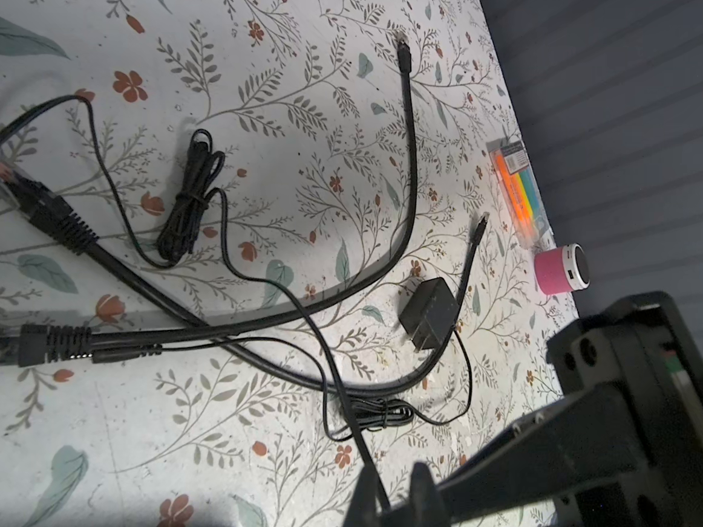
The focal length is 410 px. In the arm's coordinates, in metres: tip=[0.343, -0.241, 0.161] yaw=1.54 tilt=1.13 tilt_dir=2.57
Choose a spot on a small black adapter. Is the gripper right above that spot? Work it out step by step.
Small black adapter: pixel (426, 316)
Spot straight below the gripper: (150, 475)
Error right in the picture ≈ 0.175 m
Error up in the picture ≈ 0.099 m
Picture right, in the arm's axes = (cos(yaw), sin(yaw)) = (cos(1.54), sin(1.54)) = (0.031, 1.000)
Picture up, in the arm's axes = (-sin(yaw), cos(yaw)) = (-1.000, 0.031)
Move = error right × picture right + error up × picture up = 0.175 × (0.031, 1.000) + 0.099 × (-1.000, 0.031) = (-0.094, 0.178) m
Target = tip + move = (0.343, -0.241) + (-0.094, 0.178) = (0.249, -0.063) m
Length of the move = √((-0.094)² + 0.178²) = 0.201 m
Lined up (within 0.02 m)? 0.201 ≥ 0.02, so no
